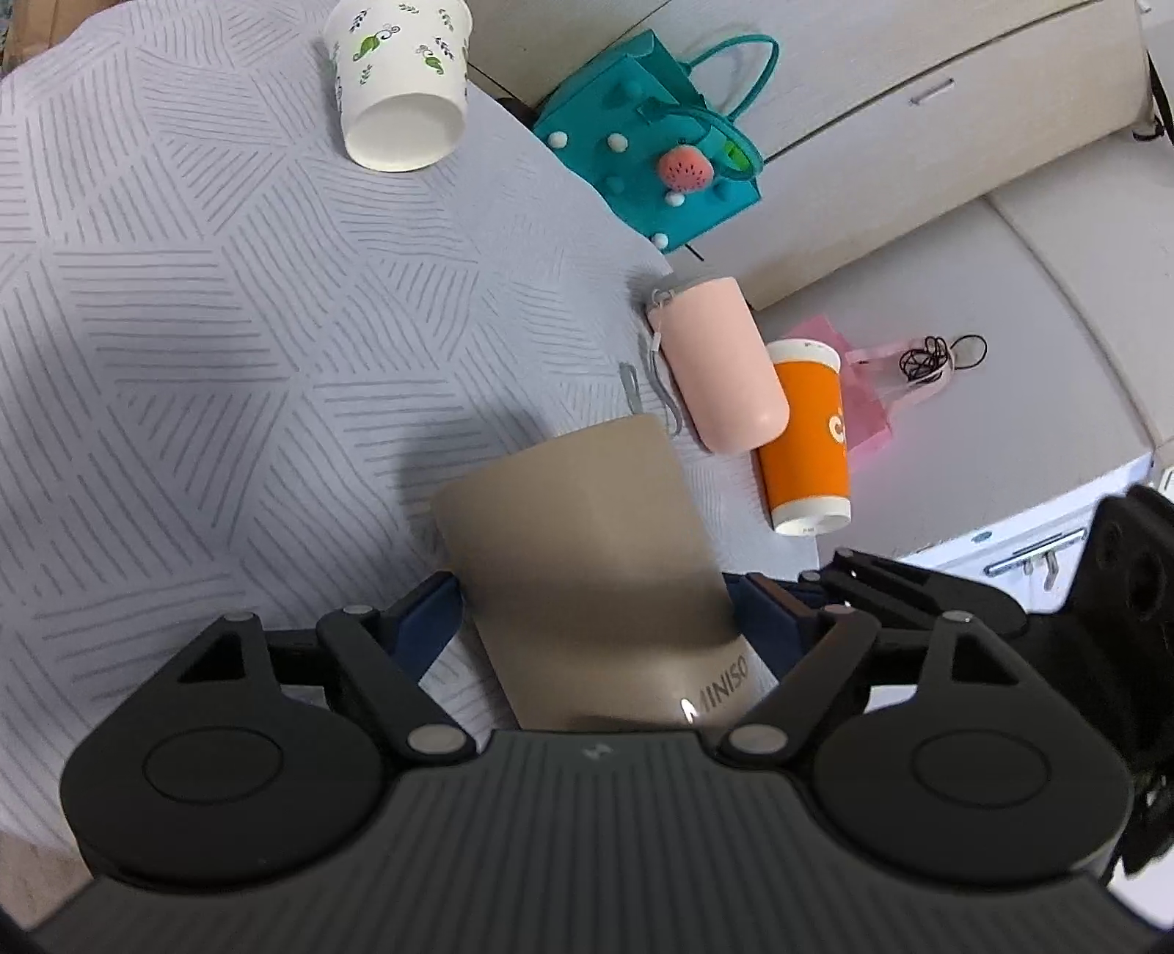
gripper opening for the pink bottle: 0.060 m
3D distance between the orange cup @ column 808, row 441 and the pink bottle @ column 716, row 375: 0.107 m
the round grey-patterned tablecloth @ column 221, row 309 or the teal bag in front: The round grey-patterned tablecloth
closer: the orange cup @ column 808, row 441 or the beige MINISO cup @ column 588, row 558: The beige MINISO cup
